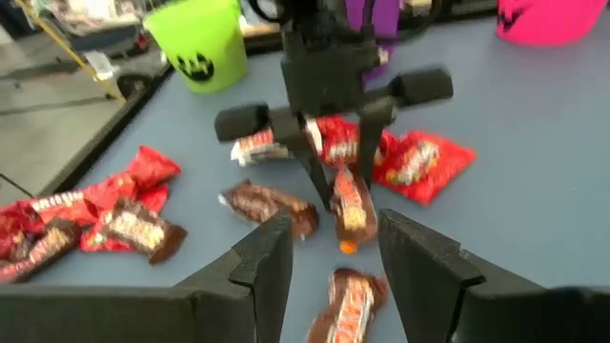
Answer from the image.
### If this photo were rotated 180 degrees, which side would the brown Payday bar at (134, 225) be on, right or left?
Right

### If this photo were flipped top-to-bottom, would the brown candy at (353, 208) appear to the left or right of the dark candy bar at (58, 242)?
Right

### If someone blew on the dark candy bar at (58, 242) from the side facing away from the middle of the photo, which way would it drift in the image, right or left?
Right

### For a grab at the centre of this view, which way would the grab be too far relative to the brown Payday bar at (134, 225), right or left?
Right

